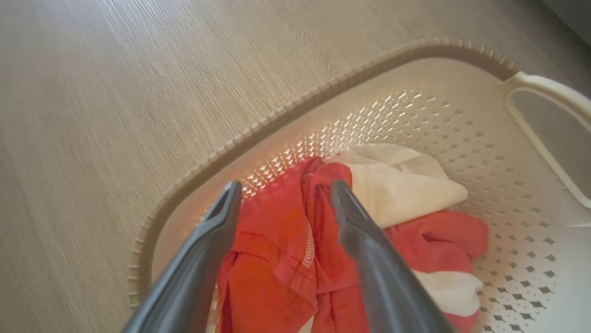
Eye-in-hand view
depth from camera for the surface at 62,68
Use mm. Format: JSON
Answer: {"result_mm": 371}
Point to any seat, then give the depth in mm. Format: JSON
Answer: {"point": null, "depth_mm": null}
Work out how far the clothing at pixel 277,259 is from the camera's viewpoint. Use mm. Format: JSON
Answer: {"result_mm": 194}
